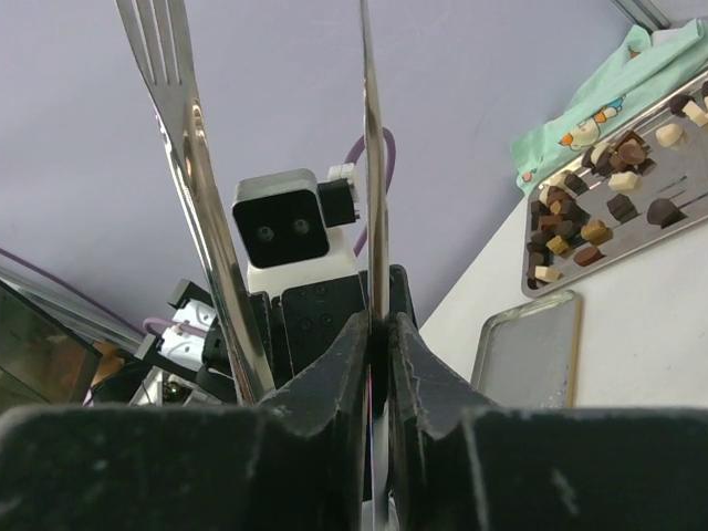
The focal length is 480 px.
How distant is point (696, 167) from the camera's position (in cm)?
55.5

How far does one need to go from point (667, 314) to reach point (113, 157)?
848mm

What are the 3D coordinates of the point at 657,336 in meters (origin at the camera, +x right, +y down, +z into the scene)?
(0.324, 0.076, 0.486)

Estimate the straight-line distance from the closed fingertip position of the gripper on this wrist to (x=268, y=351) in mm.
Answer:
87

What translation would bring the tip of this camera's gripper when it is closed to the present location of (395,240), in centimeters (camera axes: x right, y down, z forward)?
(7.5, -6.6, 78.1)

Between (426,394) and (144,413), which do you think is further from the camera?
(426,394)

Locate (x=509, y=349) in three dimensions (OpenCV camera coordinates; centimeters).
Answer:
(22.9, 12.2, 68.6)

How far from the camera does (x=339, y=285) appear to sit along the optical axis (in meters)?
0.232

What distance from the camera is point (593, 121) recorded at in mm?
739

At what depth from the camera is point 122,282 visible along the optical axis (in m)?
0.919

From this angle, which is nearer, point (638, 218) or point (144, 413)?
point (144, 413)

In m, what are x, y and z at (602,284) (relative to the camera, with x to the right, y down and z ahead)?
(0.320, 0.025, 0.594)

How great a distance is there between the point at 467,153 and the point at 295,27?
365 mm

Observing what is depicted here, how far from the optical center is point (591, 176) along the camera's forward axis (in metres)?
0.722

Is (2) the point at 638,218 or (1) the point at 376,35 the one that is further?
(1) the point at 376,35

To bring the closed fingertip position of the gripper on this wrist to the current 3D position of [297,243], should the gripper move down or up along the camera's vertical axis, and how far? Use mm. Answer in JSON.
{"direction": "up", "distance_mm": 28}

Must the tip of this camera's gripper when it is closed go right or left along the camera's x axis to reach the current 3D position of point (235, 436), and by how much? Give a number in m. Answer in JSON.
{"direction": "left", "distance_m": 0.017}

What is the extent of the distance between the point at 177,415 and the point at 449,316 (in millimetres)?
880

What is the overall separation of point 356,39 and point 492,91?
0.839ft

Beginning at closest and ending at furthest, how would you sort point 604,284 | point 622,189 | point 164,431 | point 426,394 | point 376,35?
point 164,431
point 426,394
point 604,284
point 622,189
point 376,35

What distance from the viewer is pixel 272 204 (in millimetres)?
235

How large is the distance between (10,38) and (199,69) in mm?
271

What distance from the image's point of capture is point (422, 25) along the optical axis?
2.585 feet

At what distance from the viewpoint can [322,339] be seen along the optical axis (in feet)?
0.742

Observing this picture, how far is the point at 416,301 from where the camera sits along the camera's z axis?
98.7 cm

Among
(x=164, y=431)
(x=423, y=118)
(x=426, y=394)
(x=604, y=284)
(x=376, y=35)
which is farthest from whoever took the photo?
(x=423, y=118)

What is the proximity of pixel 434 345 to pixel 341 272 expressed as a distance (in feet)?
2.198
